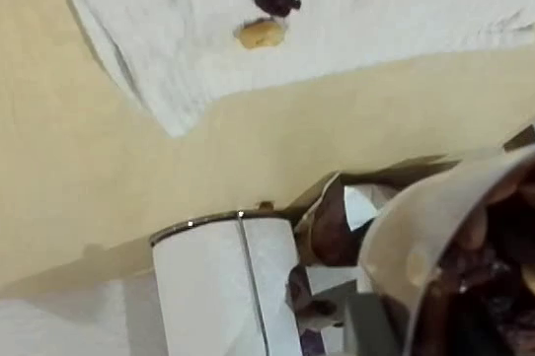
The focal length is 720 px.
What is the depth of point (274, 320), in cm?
75.6
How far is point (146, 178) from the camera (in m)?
0.572
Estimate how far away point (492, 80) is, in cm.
51.5
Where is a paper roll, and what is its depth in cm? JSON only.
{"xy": [224, 261], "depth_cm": 75.5}
